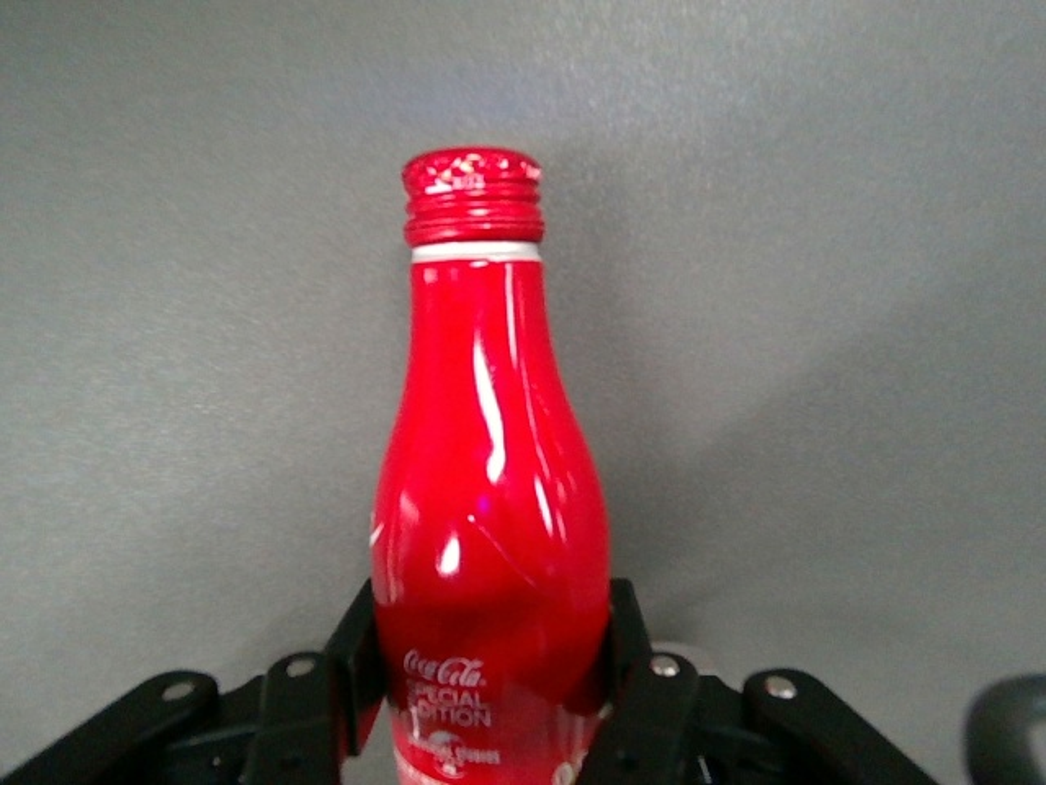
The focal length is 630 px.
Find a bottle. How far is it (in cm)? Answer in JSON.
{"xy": [487, 530], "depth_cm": 10.9}
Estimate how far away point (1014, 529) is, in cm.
16.1
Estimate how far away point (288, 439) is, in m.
0.161
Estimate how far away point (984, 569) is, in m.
0.163
